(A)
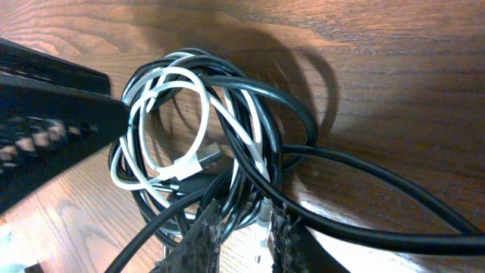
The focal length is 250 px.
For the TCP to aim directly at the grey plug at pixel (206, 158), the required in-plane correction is 1.9 centimeters left and 0.4 centimeters up.
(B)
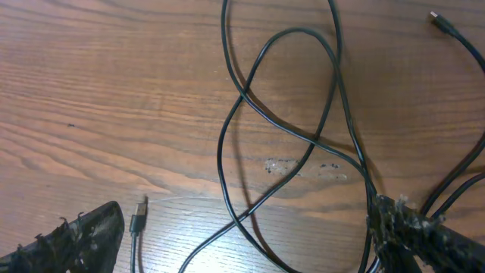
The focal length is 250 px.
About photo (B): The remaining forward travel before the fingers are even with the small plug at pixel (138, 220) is 13.4 centimeters.
